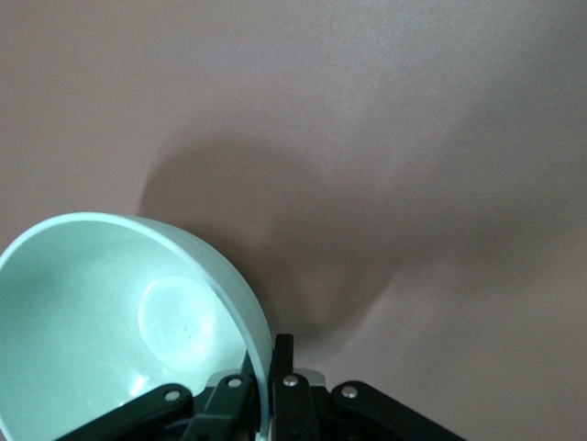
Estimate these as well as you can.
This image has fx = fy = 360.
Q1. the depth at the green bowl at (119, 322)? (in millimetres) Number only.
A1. 181

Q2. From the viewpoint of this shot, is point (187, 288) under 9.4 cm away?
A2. no

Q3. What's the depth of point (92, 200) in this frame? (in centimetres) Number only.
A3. 20

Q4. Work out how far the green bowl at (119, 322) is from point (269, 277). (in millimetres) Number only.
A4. 80

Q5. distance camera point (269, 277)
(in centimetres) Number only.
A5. 18

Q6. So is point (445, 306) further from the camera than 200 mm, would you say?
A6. no

